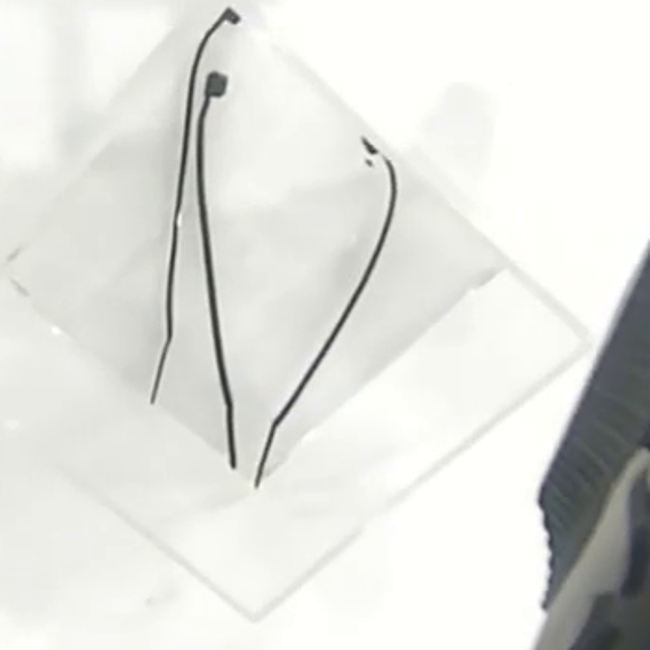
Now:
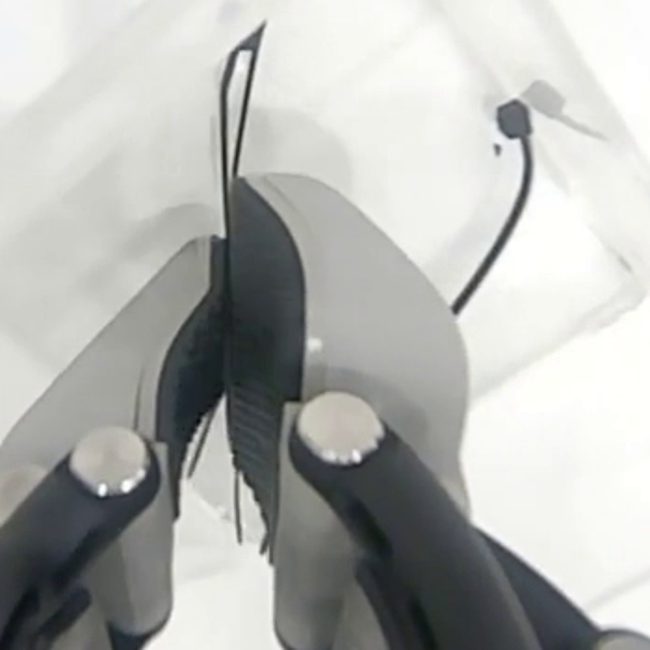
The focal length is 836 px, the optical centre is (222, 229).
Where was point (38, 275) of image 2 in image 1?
[85, 262]
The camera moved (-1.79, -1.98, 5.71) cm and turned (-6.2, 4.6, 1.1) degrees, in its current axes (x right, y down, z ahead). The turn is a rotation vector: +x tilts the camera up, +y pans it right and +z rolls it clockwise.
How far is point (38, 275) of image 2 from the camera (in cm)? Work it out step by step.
Same point in image 1: (85, 262)
Lens distortion: small
Corrected for the turn = (85, 262) rotated by (6.2, -4.6, -1.1) degrees = (14, 175)
Disparity in y = 175 - 275 = -100 px
Pixels from centre = 175 - 229 = -54 px
Depth = (focal length · move down - pixels from centre · move ahead) / disparity = (836 · (-1.98) - (-54) · 5.71) / (-100) = (-1655.28 - (-308.34)) / (-100) = -1346.94 / (-100) = 13.5 cm
